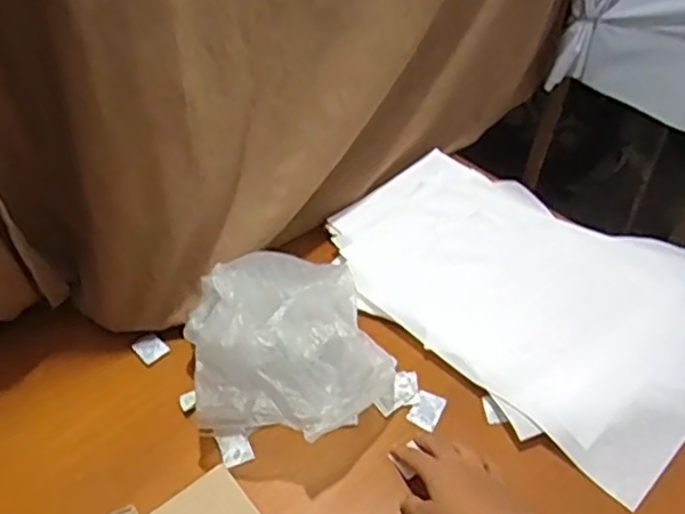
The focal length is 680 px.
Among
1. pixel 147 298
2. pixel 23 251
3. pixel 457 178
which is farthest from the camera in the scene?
pixel 457 178

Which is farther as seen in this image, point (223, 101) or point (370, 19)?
point (370, 19)

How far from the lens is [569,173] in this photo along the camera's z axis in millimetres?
1792

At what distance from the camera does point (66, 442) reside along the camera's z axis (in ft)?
2.137

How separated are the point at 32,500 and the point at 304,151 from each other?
43.7 centimetres

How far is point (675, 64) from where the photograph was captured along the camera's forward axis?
94.0 cm

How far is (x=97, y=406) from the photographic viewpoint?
0.682 metres

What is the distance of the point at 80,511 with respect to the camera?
60.5 centimetres

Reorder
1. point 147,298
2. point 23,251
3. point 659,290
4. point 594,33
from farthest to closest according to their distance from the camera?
point 594,33 > point 659,290 > point 147,298 > point 23,251

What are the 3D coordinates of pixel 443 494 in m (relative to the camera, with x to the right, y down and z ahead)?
(0.083, 0.194, 0.556)

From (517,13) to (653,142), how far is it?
0.696 meters

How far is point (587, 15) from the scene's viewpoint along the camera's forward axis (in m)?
1.032

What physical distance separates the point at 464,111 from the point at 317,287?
17.28 inches

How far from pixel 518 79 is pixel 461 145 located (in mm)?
166

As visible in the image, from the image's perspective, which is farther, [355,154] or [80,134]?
[355,154]

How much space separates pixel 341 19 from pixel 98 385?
0.457 m

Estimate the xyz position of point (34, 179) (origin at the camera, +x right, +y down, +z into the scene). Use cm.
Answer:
(-29.6, -7.4, 65.1)

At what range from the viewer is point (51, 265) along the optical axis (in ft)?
2.325

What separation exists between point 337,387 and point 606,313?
14.01 inches

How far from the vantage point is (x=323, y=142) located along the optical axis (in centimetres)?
77.2

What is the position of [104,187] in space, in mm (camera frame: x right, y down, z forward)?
(-210, -61, 597)

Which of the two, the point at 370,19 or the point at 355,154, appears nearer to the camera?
the point at 370,19

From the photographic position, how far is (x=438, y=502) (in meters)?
0.555
